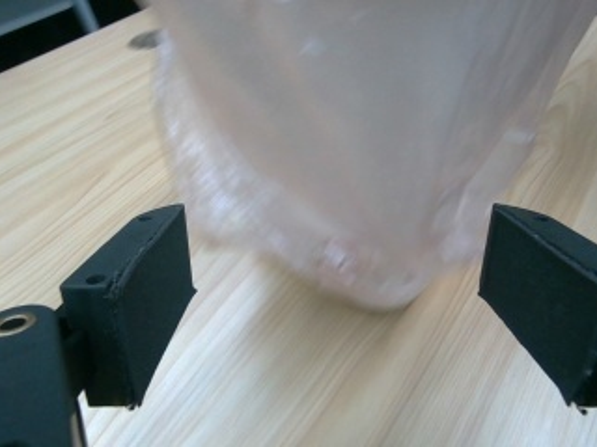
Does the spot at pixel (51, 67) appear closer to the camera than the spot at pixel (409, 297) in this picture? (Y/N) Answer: N
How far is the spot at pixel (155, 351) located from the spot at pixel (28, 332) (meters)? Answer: 0.025
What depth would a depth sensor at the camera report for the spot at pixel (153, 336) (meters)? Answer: 0.082
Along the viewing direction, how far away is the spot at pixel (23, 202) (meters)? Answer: 0.274
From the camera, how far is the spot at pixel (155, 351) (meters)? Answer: 0.083
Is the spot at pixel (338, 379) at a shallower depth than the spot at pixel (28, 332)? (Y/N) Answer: N
